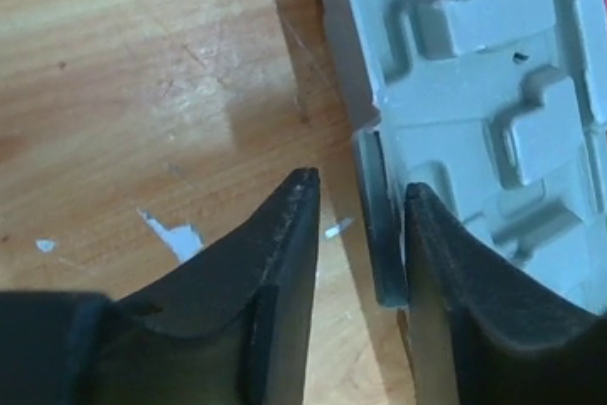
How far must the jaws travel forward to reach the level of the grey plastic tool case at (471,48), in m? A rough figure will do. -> 0.04
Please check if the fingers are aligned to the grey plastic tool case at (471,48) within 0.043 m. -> yes
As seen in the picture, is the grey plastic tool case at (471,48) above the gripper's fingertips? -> yes
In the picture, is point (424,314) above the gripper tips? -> no
